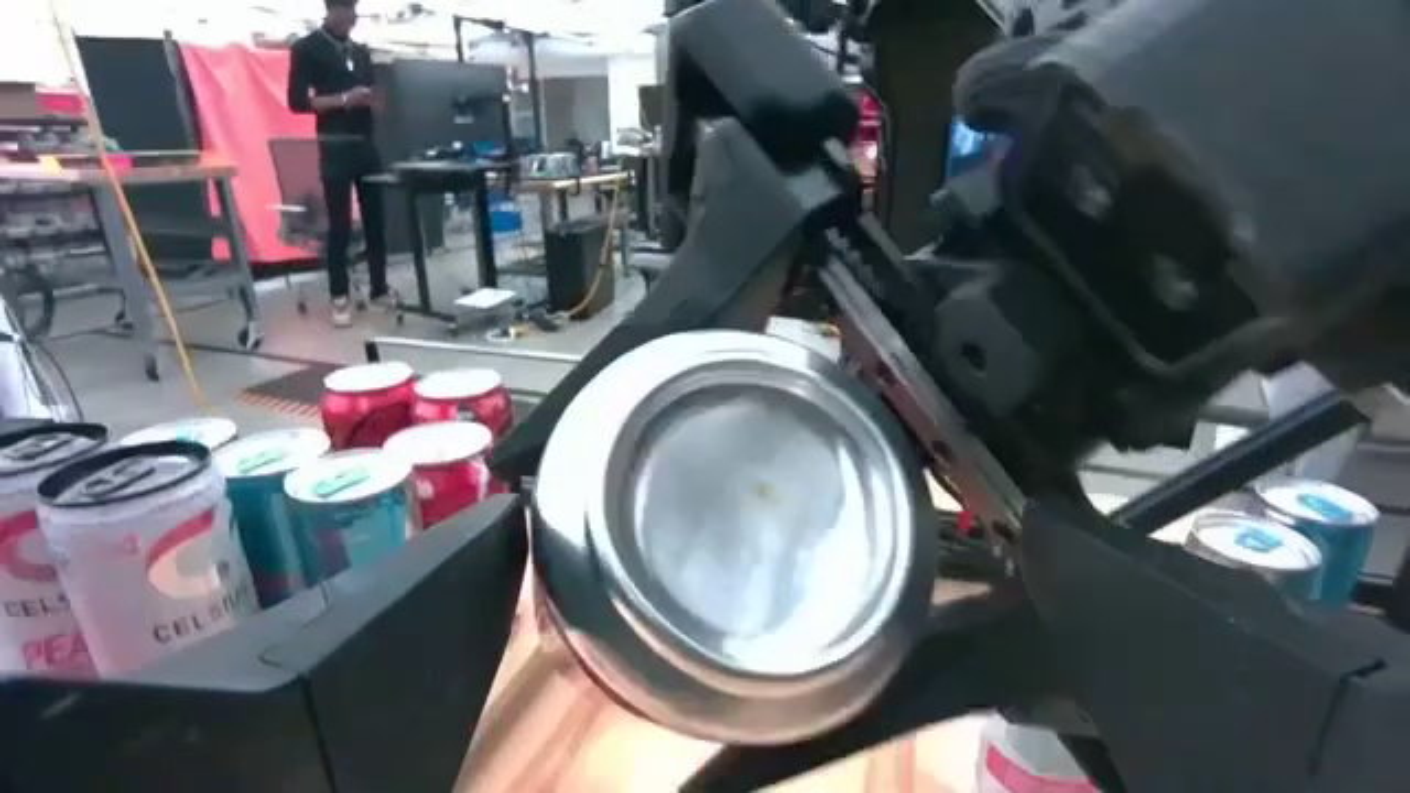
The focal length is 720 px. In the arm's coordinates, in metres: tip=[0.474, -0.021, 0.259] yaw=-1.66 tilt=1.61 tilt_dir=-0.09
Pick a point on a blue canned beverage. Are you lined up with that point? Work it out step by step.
Blue canned beverage: pixel (355, 514)
Spot straight below the gripper: (775, 542)
Gap right in the image ≈ -0.158 m
Gap up in the image ≈ 0.171 m
Image right, in the arm's axes = (cos(yaw), sin(yaw)) = (cos(-1.66), sin(-1.66)) = (-0.089, -0.996)
Image up, in the arm's axes = (-sin(yaw), cos(yaw)) = (0.996, -0.089)
Move = gap right · image right + gap up · image up = -0.158 · (-0.089, -0.996) + 0.171 · (0.996, -0.089) = (0.184, 0.142) m
Goal = tip + move = (0.474, -0.021) + (0.184, 0.142) = (0.658, 0.121) m
Distance to move = √(0.184² + 0.142²) = 0.232 m
Lined up (within 0.02 m)? 0.232 ≥ 0.02, so no
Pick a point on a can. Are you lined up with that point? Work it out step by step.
Can: pixel (135, 505)
Spot straight below the gripper: (775, 542)
Gap right in the image ≈ -0.218 m
Gap up in the image ≈ 0.132 m
Image right, in the arm's axes = (cos(yaw), sin(yaw)) = (cos(-1.66), sin(-1.66)) = (-0.089, -0.996)
Image up, in the arm's axes = (-sin(yaw), cos(yaw)) = (0.996, -0.089)
Move = gap right · image right + gap up · image up = -0.218 · (-0.089, -0.996) + 0.132 · (0.996, -0.089) = (0.151, 0.205) m
Goal = tip + move = (0.474, -0.021) + (0.151, 0.205) = (0.625, 0.184) m
Distance to move = √(0.151² + 0.205²) = 0.255 m
Lined up (within 0.02 m)? 0.255 ≥ 0.02, so no
